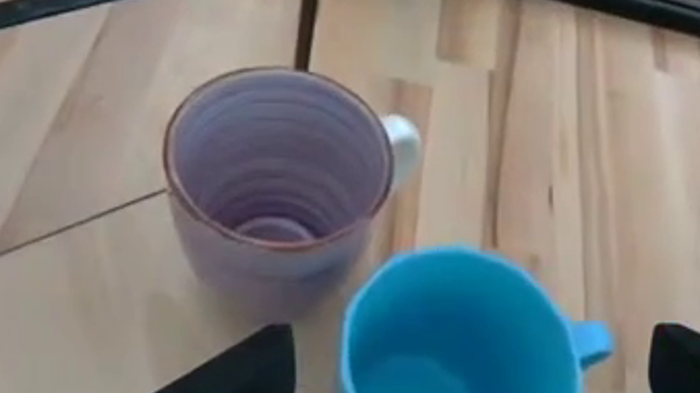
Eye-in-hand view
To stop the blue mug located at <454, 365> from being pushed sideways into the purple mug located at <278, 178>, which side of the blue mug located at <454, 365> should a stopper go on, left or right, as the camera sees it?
Left
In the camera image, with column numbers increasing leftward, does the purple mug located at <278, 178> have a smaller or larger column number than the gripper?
Larger
